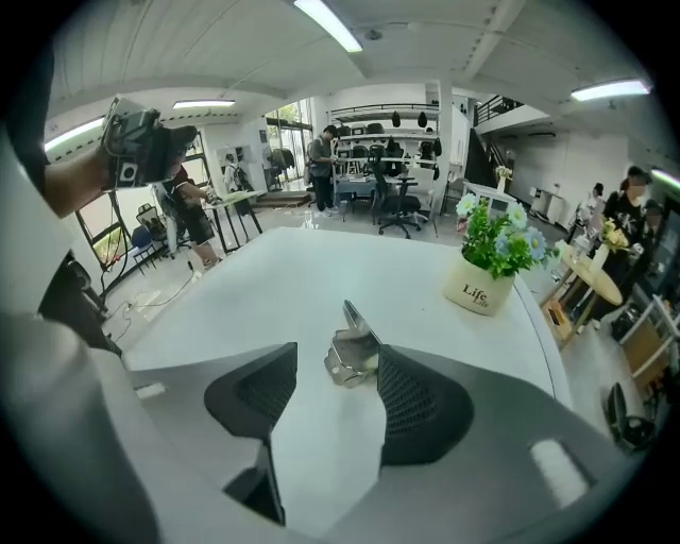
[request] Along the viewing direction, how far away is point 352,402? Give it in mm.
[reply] roughly 152 millimeters
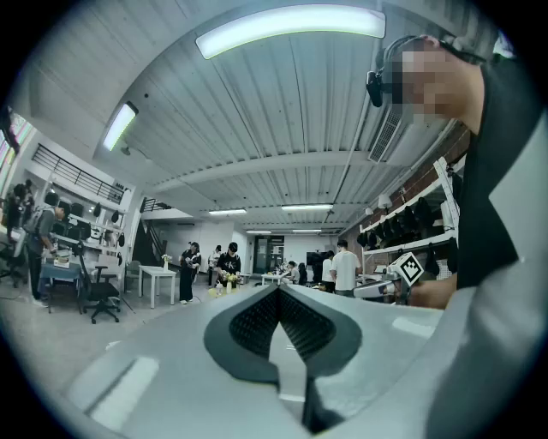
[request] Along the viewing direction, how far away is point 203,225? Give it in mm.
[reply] roughly 5056 millimeters
